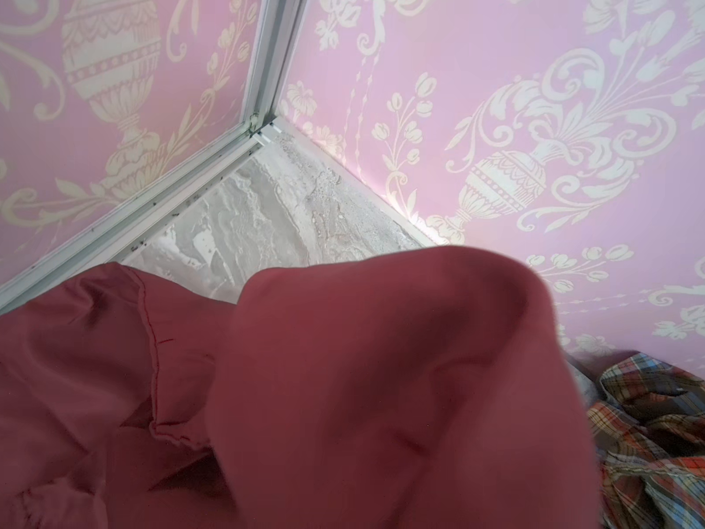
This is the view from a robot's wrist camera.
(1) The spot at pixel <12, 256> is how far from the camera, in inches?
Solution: 8.7
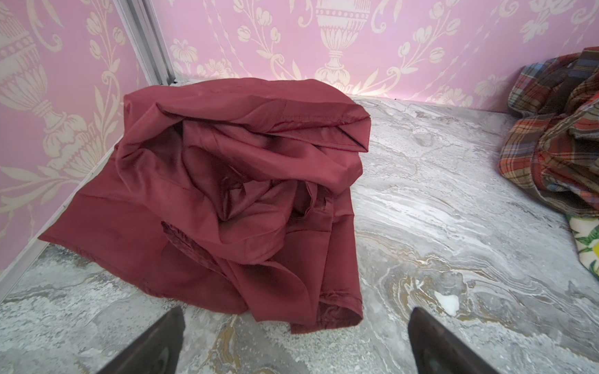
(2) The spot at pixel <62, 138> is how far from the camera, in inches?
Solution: 11.5
